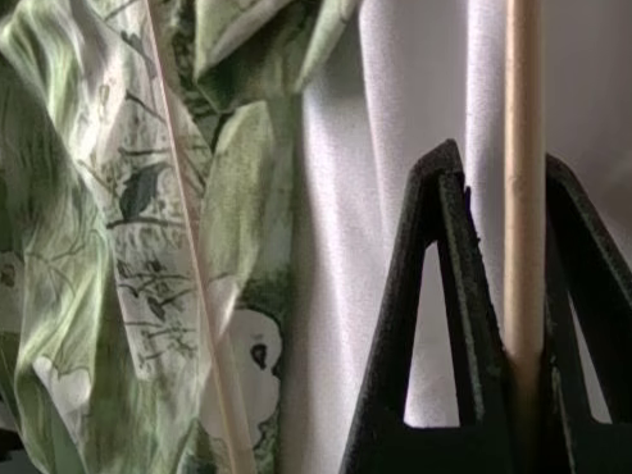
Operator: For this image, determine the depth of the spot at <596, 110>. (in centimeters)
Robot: roughly 11.8 cm
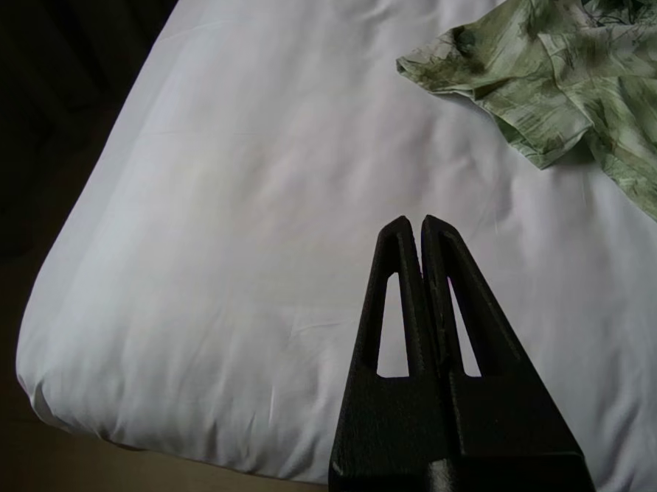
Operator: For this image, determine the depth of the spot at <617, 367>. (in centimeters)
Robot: roughly 27.7 cm
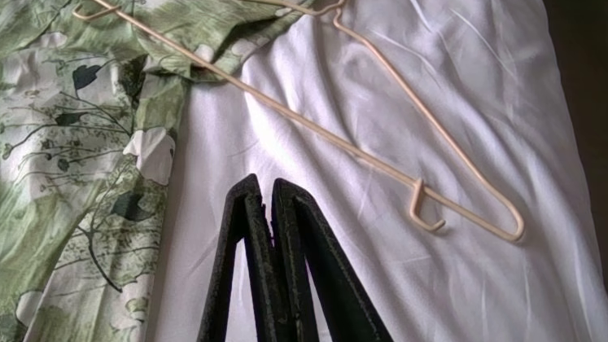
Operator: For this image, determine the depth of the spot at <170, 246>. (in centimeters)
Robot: roughly 30.6 cm
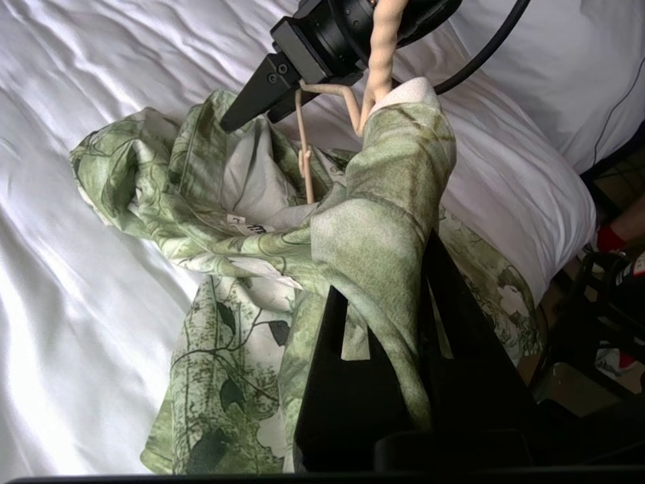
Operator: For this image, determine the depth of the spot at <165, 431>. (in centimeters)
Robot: roughly 27.5 cm
